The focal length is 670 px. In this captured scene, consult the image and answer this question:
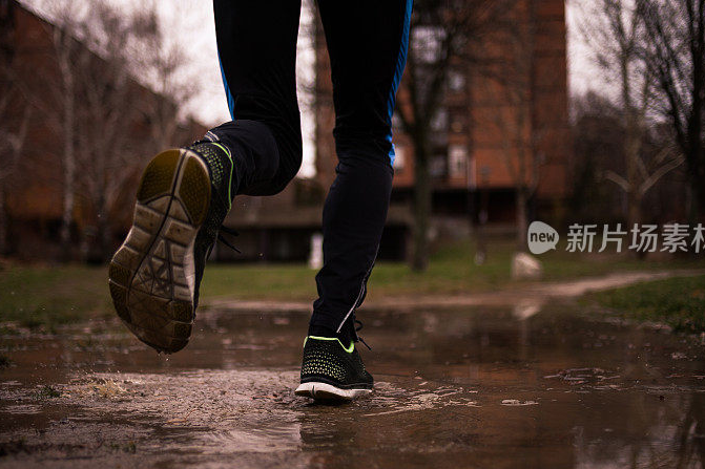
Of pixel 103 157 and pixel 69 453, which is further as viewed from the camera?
pixel 103 157

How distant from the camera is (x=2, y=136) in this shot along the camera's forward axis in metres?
17.6

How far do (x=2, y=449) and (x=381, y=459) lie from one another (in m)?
0.64

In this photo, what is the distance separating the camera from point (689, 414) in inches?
54.9

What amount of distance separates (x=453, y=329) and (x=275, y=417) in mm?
2148

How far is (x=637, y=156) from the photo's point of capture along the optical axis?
14.0 meters

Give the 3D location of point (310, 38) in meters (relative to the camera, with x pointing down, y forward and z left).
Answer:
(-4.45, 15.12, 0.95)

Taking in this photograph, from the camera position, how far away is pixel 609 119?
1720 cm

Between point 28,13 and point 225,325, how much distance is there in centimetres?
1757

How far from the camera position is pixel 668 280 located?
20.3 ft

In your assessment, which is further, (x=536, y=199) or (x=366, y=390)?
(x=536, y=199)

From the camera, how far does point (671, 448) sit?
1.17 metres

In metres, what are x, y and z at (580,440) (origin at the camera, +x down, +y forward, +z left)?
(0.38, 1.23, -0.42)

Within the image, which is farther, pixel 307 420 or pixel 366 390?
pixel 366 390

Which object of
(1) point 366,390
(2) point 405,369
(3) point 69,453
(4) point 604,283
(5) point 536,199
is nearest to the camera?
(3) point 69,453

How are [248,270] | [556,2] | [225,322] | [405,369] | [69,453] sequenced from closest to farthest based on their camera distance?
[69,453], [405,369], [225,322], [248,270], [556,2]

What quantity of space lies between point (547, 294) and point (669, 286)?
5.34ft

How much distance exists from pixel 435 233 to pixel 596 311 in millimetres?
24671

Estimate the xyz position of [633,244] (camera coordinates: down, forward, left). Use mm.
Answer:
(244, 15541, -6475)

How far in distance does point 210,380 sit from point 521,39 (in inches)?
833

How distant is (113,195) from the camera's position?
1031 inches

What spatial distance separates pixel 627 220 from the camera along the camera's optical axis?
18.6 meters

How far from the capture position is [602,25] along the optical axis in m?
11.6
